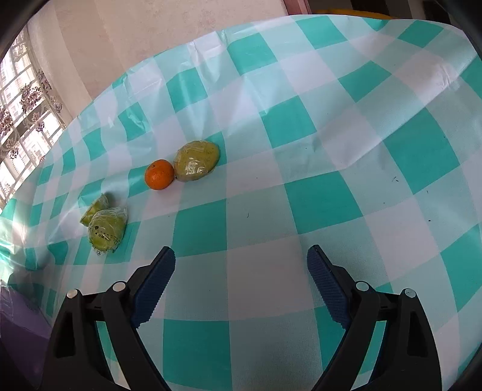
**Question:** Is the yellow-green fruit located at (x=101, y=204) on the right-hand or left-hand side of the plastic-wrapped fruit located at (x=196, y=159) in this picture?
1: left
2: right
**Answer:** 1

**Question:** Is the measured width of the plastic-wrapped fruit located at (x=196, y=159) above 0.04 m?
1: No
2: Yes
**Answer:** 2

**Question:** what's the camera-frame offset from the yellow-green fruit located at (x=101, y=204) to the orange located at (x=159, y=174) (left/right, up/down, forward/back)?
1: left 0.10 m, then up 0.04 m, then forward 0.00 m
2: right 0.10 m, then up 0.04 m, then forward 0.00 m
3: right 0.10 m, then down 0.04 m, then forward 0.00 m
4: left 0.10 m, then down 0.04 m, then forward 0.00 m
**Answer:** 2

